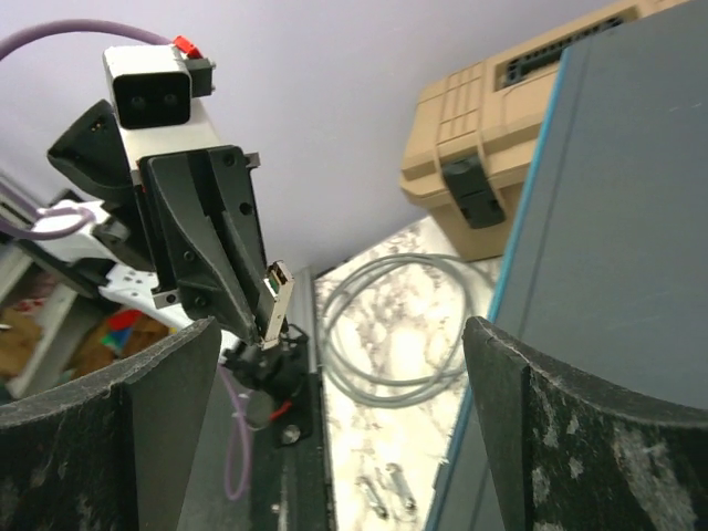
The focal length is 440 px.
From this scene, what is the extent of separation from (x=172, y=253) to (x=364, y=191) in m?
0.601

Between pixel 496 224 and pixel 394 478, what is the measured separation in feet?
1.139

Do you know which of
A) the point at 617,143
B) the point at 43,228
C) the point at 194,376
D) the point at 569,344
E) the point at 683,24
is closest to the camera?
the point at 194,376

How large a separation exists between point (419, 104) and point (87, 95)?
0.516 metres

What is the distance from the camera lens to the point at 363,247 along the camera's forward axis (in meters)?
0.913

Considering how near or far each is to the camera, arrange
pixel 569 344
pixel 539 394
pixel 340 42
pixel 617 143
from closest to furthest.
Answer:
1. pixel 539 394
2. pixel 569 344
3. pixel 617 143
4. pixel 340 42

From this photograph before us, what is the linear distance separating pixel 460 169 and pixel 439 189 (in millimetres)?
39

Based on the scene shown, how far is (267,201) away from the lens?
82.8 cm

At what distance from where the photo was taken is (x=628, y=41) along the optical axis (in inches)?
11.77

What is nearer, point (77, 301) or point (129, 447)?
point (129, 447)

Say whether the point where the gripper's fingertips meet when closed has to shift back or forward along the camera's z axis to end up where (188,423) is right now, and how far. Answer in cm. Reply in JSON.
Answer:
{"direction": "back", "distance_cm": 3.0}

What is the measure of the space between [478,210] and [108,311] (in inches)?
119.52

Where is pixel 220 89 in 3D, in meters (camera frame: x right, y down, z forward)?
(-0.220, -0.289, 0.695)

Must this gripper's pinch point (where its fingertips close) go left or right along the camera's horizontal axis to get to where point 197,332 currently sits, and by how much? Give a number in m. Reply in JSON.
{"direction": "left", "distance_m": 0.042}

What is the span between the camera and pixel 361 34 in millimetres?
665

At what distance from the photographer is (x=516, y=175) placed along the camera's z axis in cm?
50.8

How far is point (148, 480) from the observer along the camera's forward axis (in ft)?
0.318

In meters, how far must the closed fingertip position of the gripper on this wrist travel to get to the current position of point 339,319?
0.630

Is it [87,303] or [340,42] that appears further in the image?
[87,303]

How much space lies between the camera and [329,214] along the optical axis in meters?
0.856

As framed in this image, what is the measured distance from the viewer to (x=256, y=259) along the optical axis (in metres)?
0.245

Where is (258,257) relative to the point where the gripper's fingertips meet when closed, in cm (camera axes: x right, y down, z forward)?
(-5.0, -2.6, 9.8)

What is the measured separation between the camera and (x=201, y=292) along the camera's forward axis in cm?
27.1

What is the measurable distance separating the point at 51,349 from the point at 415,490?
2.733m

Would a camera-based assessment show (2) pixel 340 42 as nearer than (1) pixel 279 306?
No

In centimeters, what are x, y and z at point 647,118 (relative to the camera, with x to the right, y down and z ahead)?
(16.7, -8.6, 24.7)

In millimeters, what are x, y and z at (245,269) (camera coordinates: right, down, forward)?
(-63, 0, 241)
